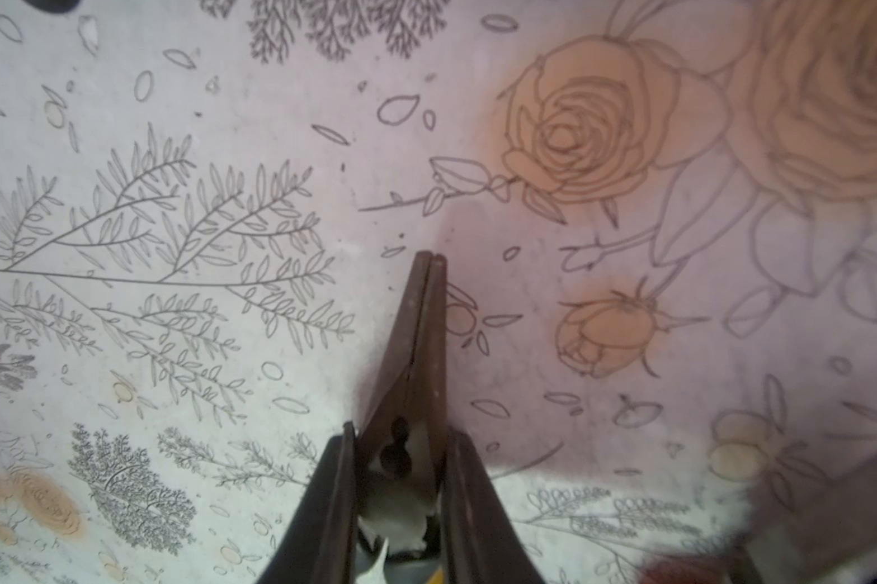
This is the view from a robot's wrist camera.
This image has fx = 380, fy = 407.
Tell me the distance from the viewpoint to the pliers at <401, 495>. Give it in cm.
8.6 centimeters
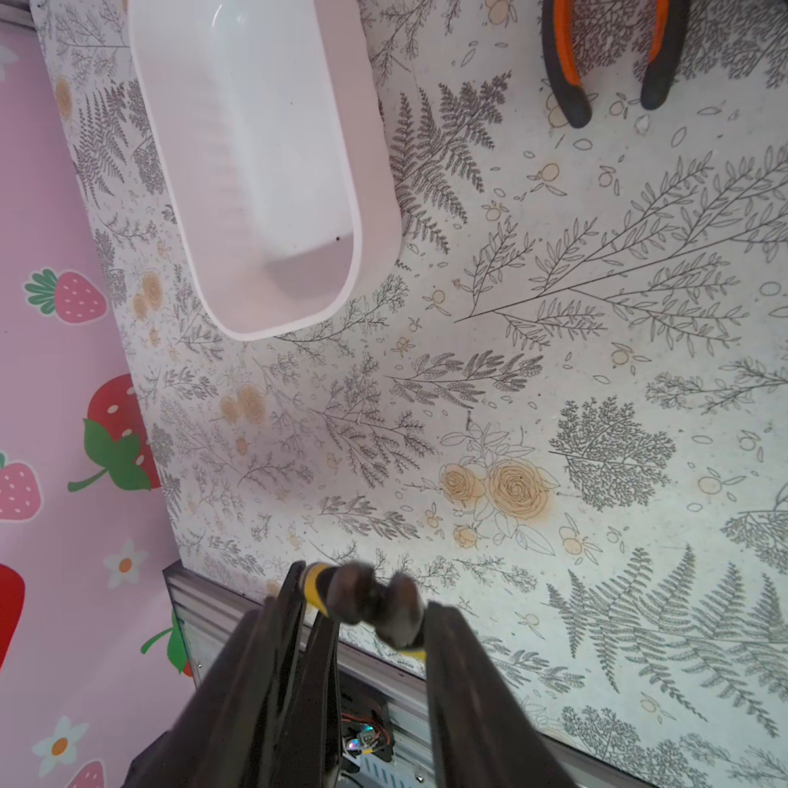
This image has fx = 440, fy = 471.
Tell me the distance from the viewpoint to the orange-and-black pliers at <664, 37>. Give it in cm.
18.1 centimeters
